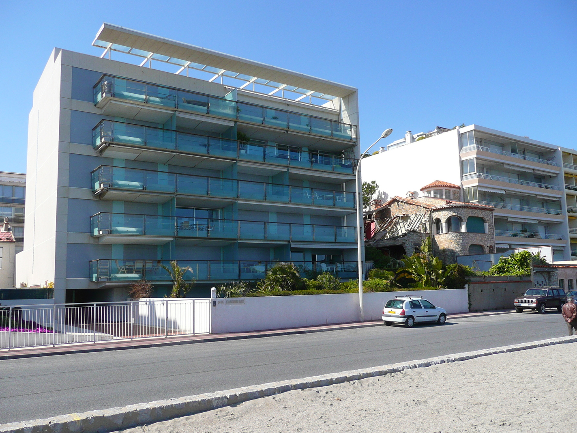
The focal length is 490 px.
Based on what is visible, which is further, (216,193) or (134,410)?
(216,193)

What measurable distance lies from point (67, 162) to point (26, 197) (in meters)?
10.9

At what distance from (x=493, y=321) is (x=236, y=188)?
1831 cm

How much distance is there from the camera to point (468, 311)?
32030 millimetres

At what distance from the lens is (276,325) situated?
23187 mm

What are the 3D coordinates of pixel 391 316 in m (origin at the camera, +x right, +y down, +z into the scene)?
(5.02, 4.89, 23.68)

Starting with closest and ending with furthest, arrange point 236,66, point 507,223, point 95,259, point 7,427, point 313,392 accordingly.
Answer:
point 7,427
point 313,392
point 95,259
point 236,66
point 507,223

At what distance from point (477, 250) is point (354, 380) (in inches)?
1483

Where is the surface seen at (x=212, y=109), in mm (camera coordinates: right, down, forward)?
(-5232, -7367, 33699)

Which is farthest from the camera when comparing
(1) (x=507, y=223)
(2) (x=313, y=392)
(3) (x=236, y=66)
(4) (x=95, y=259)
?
(1) (x=507, y=223)

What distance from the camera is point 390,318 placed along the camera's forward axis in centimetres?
2366

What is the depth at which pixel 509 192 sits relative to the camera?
50.8m

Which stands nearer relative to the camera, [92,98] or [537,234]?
[92,98]

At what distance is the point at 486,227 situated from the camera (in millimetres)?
44165

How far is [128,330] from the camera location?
1878 cm

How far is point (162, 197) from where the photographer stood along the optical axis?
3114cm

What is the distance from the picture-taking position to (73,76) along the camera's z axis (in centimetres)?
3013

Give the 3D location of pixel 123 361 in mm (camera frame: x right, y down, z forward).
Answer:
(-4682, 4109, 13896)

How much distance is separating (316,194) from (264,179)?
420 centimetres

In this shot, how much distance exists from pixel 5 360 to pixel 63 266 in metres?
14.0

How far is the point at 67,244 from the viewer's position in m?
28.8

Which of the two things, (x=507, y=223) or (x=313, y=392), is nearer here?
(x=313, y=392)

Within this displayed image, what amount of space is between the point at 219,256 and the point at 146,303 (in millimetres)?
13948
